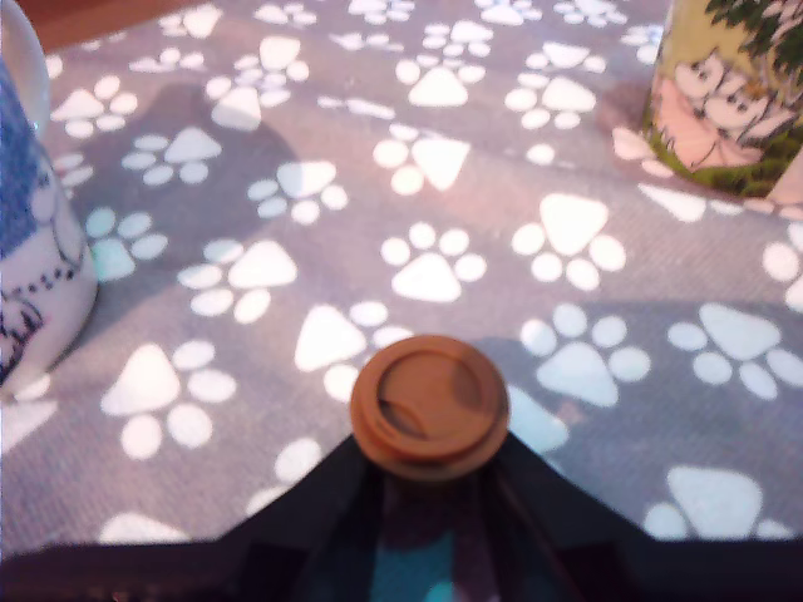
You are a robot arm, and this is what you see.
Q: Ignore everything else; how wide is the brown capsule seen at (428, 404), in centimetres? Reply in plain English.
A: That'd be about 2.9 centimetres.
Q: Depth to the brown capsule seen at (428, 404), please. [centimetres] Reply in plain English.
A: Its depth is about 10.4 centimetres.
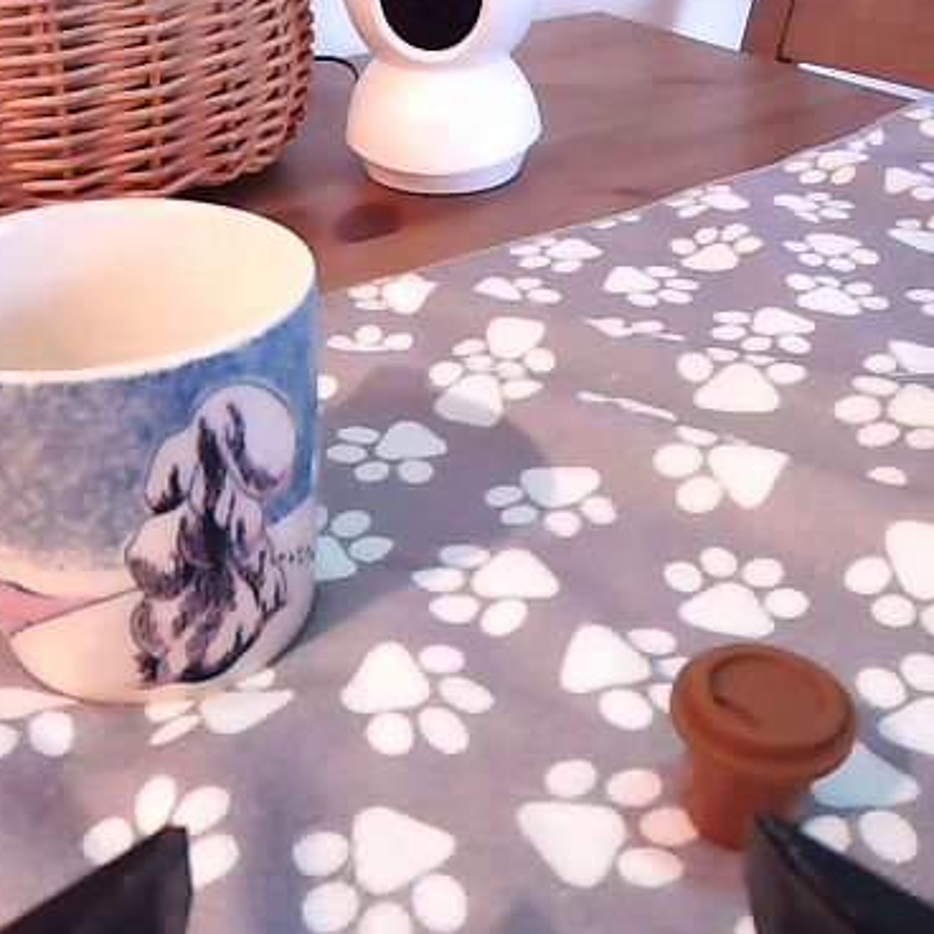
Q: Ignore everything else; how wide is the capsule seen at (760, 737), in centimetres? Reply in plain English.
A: That'd be about 3.1 centimetres.
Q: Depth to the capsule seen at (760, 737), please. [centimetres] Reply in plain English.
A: Its depth is about 18.5 centimetres.
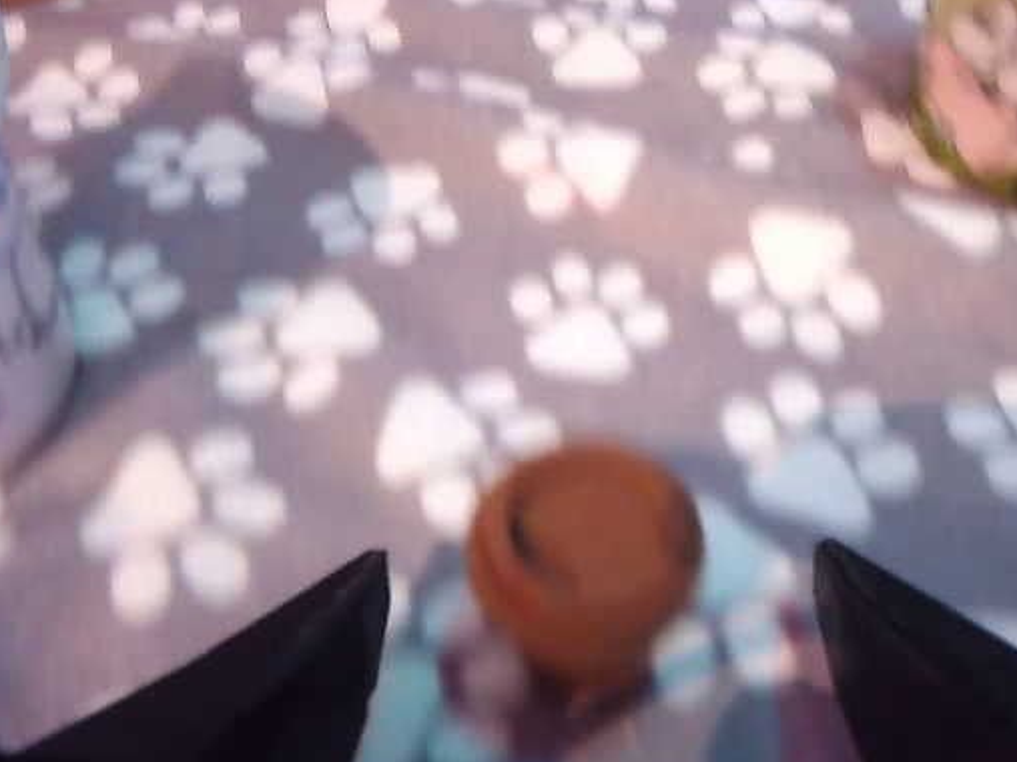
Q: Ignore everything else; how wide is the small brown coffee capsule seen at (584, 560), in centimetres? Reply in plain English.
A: That'd be about 2.7 centimetres.
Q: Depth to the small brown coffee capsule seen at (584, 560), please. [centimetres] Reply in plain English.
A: Its depth is about 11.0 centimetres.
